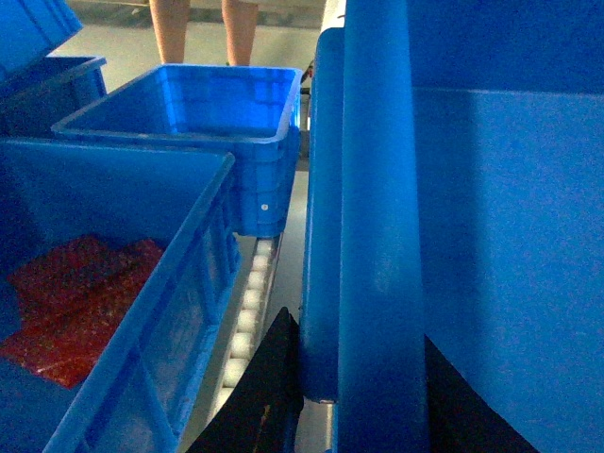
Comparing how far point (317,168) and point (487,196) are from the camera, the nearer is point (317,168).
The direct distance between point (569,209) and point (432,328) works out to 0.122 m.
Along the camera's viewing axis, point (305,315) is 0.089 m out.
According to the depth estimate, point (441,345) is 0.226 m from the camera.
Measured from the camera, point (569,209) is 0.249 m away.
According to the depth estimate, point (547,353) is 0.220 m from the camera.
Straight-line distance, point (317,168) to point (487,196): 0.186 m.
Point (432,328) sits 0.232 m from the camera.
